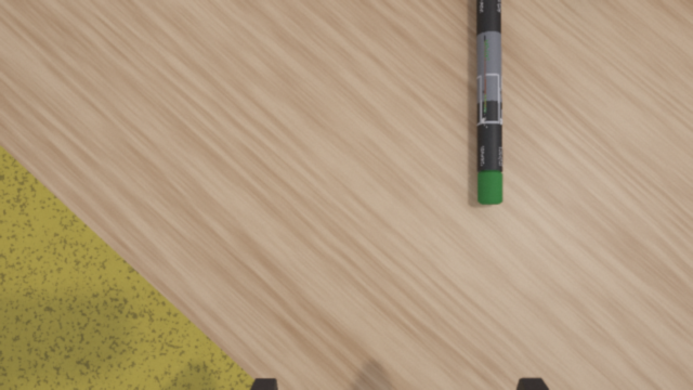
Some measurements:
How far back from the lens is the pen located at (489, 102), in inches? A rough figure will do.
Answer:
8 in
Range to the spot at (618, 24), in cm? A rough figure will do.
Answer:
21 cm
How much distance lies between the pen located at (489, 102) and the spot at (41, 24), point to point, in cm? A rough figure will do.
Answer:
18 cm
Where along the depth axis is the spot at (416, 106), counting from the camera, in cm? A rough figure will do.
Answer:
20 cm
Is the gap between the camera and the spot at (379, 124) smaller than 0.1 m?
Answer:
no
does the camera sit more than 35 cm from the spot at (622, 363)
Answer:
no
